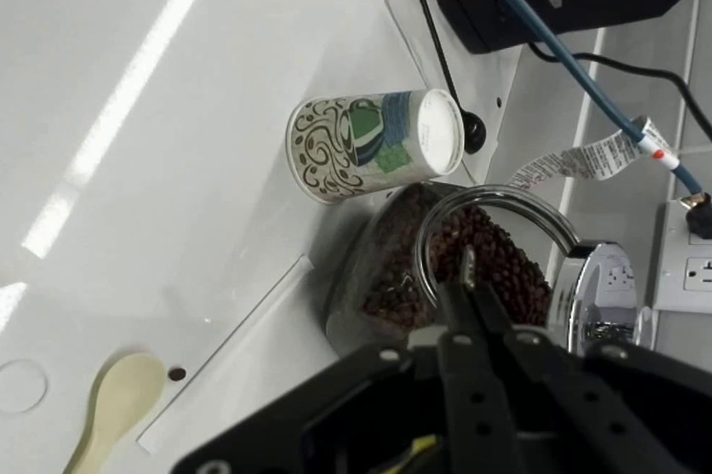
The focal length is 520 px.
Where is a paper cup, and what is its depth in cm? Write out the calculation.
Pixel: (376, 142)
Endpoints: (287, 153), (464, 139)
Apparent span = sqrt((464 - 287)^2 + (153 - 139)^2) = 178 px
True span ≈ 13.6 cm
Depth = focal length * true span / apparent span = 520 * 13.6 / 178 = 39.7 cm
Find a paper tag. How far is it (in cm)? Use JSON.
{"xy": [595, 160], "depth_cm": 45.9}
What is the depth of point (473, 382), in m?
0.103
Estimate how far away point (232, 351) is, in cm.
37.1
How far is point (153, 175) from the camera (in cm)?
32.3
